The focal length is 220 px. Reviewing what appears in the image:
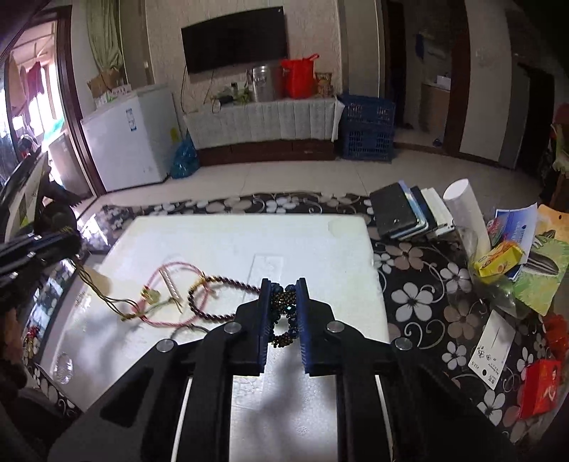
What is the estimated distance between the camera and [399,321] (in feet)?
0.788

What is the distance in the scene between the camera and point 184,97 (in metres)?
1.649

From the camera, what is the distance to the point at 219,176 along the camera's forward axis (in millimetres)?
1579

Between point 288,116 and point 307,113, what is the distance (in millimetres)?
137

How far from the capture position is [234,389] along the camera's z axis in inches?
4.93

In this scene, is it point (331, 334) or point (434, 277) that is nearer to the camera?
point (331, 334)

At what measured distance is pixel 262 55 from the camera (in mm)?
1372

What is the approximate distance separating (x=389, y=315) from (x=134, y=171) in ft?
6.689

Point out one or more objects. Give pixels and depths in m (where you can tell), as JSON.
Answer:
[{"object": "white card", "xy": [493, 350]}, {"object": "yellow box", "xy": [498, 261]}, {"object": "white freezer", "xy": [132, 119], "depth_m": 1.225}]

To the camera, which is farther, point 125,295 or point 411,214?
point 411,214

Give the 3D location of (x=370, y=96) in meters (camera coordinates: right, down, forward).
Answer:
(0.780, -1.197, 1.515)

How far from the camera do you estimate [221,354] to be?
6.3 cm

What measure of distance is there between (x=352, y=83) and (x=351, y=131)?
0.505 m

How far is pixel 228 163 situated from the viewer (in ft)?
5.641

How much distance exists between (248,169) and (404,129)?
87.12 inches

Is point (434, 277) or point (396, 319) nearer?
point (396, 319)

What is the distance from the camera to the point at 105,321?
164 millimetres

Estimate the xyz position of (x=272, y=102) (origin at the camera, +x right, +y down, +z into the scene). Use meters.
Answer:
(-0.062, -0.916, 1.340)
